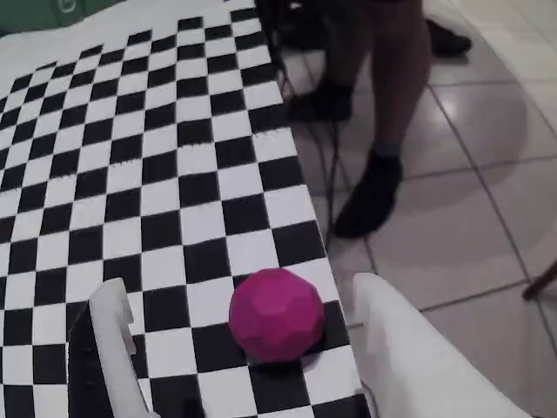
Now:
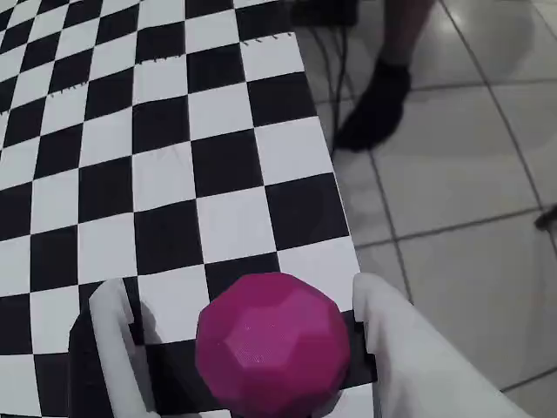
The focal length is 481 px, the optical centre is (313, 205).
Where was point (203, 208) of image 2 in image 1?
[231, 242]
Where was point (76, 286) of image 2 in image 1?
[141, 292]
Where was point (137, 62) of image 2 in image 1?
[178, 146]
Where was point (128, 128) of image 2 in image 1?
[176, 191]
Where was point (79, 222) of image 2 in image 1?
[142, 251]
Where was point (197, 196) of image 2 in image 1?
[227, 235]
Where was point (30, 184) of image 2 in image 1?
[101, 226]
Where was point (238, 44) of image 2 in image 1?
[251, 136]
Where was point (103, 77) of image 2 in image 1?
[153, 155]
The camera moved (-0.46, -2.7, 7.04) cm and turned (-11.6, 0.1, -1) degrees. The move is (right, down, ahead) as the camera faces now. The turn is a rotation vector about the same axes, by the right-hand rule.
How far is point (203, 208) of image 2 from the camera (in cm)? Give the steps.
In image 1: (231, 242)
Lens distortion: small
With the camera's turn undone = (231, 242) rotated by (11.6, -0.1, 1) degrees = (230, 143)
Parallax in y = 143 − 208 = -65 px
Pixels from centre = 143 − 205 = -62 px
Depth = (focal length × move down − pixels from centre × move ahead) ÷ parallax = (481 × (-2.7) − (-62) × 7.04) ÷ (-65) = (-1298.7 − (-436.48)) ÷ (-65) = -862.22 ÷ (-65) = 13.3 cm
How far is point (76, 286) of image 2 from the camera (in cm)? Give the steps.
In image 1: (141, 292)
Lens distortion: too large to triangulate
Depth by eye ≈ 12.3 cm
